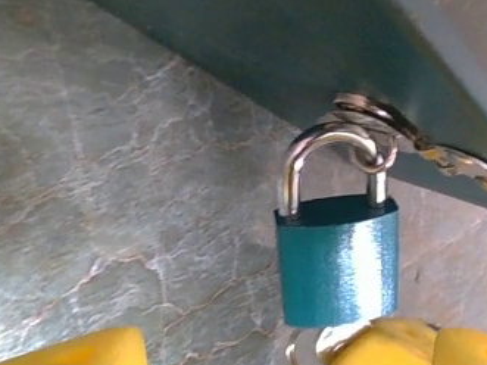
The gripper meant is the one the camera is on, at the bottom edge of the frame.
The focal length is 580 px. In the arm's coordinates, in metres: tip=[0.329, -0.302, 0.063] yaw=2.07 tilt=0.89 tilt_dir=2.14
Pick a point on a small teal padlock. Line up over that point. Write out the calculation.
Small teal padlock: at (339, 242)
Spot straight below the gripper: (109, 250)
Offset right in the image ≈ 0.024 m
Offset up in the image ≈ 0.007 m
Image right, in the arm's axes = (cos(yaw), sin(yaw)) = (cos(2.07), sin(2.07)) = (-0.479, 0.878)
Image up, in the arm's axes = (-sin(yaw), cos(yaw)) = (-0.878, -0.479)
Move = offset right × image right + offset up × image up = 0.024 × (-0.479, 0.878) + 0.007 × (-0.878, -0.479) = (-0.018, 0.018) m
New position = tip + move = (0.329, -0.302) + (-0.018, 0.018) = (0.311, -0.284) m
Length of the move = √((-0.018)² + 0.018²) = 0.025 m
Lined up before the move (within 0.02 m)? 0.025 ≥ 0.02, so no
